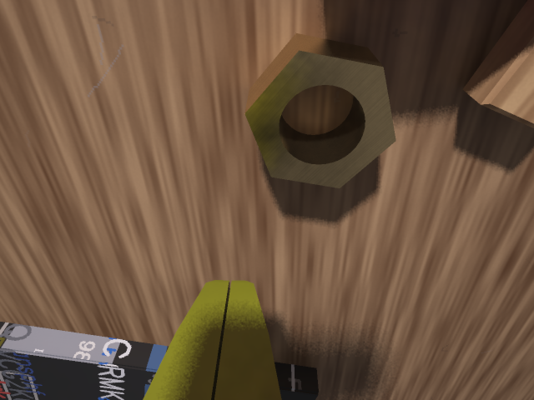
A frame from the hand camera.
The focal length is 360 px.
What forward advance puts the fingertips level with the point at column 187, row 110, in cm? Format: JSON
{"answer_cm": 5.0}
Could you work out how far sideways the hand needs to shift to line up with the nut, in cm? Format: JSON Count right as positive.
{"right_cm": 3.2}
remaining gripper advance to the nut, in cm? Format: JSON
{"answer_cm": 3.8}
